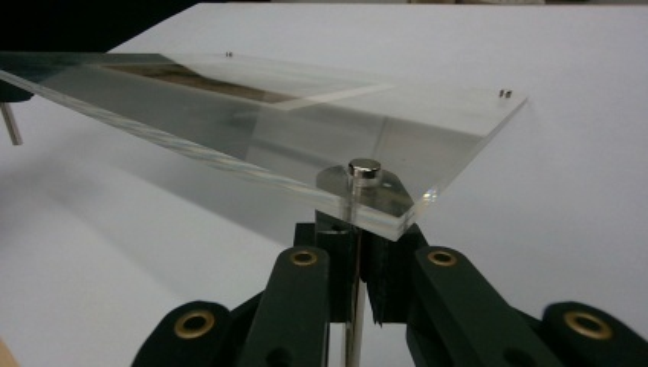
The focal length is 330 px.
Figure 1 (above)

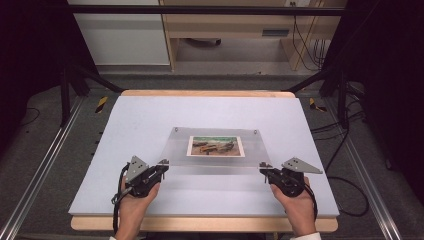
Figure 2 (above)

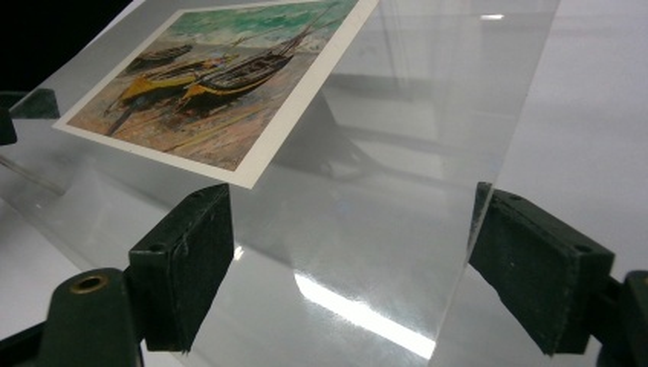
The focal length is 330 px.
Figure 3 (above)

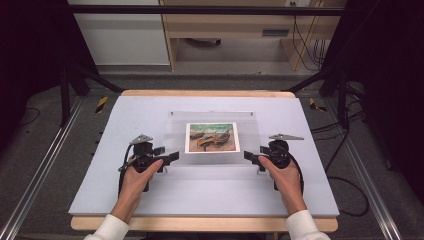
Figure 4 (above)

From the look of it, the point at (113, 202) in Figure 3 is 9.7 inches from the camera.
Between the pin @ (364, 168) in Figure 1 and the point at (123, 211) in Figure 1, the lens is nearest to the pin @ (364, 168) in Figure 1.
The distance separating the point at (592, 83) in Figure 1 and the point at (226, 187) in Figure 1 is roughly 11.1 inches.
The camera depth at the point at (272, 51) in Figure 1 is 15.7 inches.
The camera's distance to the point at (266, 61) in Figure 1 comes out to 15.0 inches.
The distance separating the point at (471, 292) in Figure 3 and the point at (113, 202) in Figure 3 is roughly 9.7 inches.
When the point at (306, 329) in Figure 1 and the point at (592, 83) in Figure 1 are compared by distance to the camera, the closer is the point at (306, 329) in Figure 1.
